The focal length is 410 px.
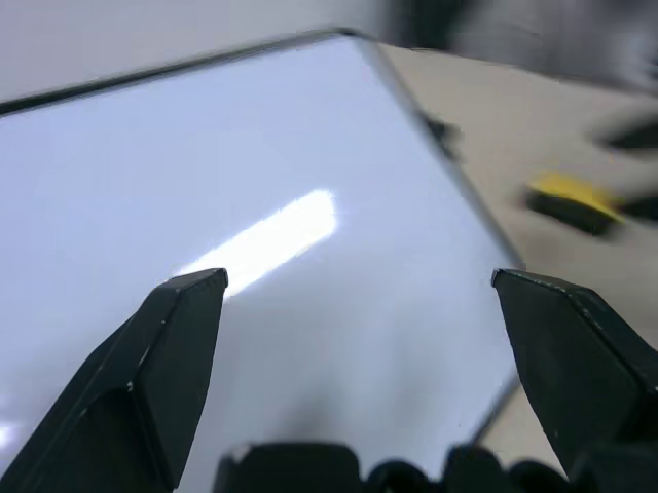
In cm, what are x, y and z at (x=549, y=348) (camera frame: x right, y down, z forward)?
(4.4, 2.0, 7.9)

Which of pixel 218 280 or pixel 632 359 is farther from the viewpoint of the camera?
pixel 218 280

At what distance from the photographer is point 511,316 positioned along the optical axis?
0.10 m

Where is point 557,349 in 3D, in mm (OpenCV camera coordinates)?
(44, 19, 77)

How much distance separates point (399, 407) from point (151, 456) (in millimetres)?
116

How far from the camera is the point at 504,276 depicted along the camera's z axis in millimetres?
100

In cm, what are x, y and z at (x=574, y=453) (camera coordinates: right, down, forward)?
(4.4, 3.7, 7.2)

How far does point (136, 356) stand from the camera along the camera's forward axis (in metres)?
0.06

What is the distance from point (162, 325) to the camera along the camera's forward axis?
6.8 cm

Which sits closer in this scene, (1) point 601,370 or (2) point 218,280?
(1) point 601,370

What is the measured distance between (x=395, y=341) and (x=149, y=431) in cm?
12.3

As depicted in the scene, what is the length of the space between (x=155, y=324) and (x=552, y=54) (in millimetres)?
999

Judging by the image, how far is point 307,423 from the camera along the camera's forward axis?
140 mm

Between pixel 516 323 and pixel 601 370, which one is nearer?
pixel 601 370

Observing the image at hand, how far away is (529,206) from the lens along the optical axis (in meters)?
0.32

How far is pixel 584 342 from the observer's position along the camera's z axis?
0.07 meters

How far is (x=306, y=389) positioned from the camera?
145mm

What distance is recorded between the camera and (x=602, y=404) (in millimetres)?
65

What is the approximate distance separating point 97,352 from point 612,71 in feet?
3.44

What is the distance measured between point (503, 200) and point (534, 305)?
0.857ft
